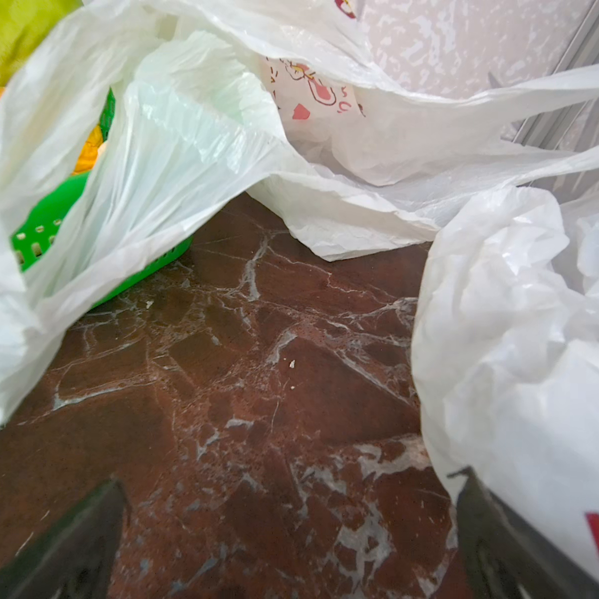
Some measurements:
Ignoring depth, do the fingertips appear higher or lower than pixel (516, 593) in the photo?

higher

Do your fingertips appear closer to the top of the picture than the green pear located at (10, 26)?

no

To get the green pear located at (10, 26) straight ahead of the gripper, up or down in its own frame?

up

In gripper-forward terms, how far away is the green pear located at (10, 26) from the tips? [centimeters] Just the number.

19.7

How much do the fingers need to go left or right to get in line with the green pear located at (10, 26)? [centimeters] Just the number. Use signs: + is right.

-17.6

